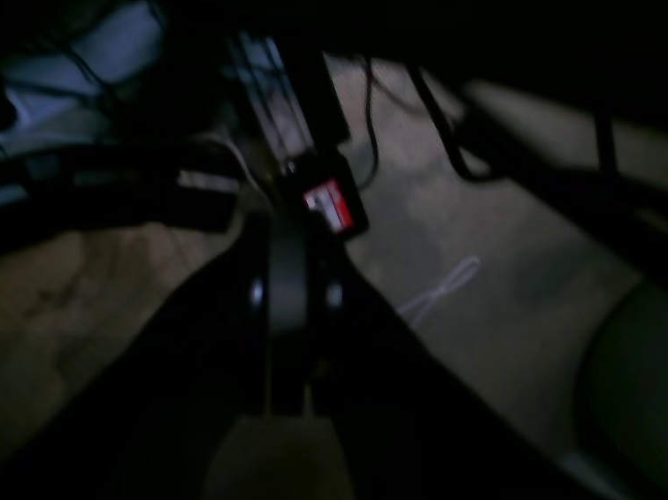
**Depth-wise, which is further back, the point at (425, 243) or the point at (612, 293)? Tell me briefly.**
Farther: the point at (612, 293)

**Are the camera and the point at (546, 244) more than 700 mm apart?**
Yes.

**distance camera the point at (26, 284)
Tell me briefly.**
Around 641 mm.

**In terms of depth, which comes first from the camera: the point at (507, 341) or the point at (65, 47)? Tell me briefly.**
Closer: the point at (65, 47)

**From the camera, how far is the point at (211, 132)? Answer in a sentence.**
It's 638 mm away.

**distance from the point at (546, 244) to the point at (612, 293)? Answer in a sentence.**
I'd say 272 mm.

